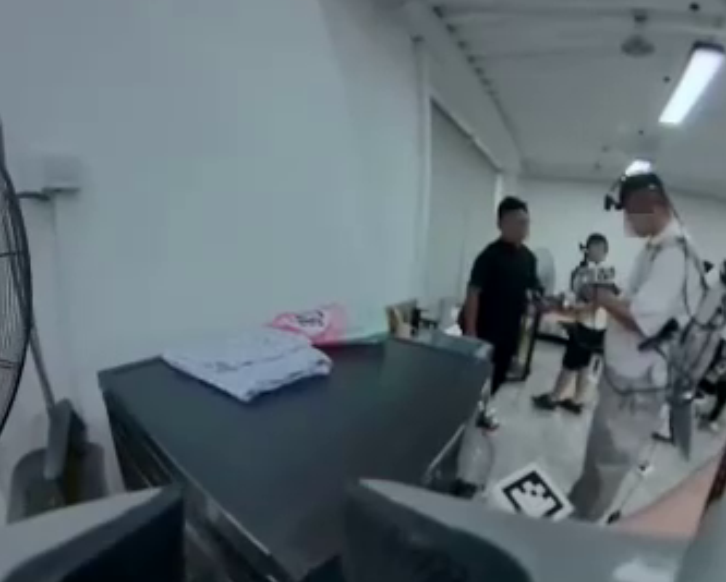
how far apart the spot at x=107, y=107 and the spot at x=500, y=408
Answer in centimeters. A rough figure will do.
333
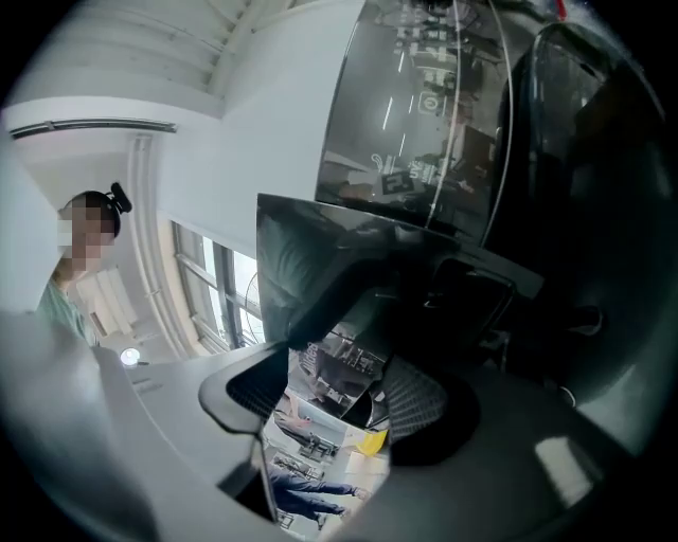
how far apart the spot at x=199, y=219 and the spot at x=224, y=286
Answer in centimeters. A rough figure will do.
94
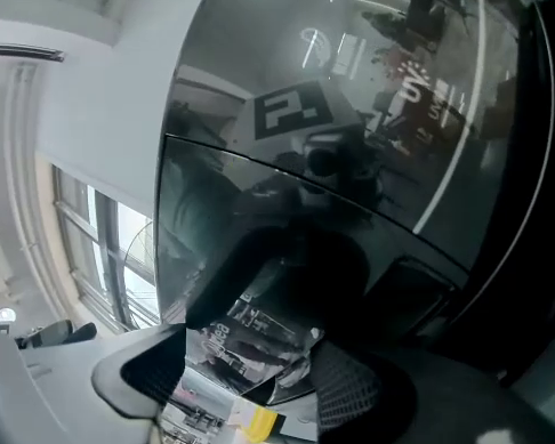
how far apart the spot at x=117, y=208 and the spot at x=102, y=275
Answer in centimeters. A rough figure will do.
129
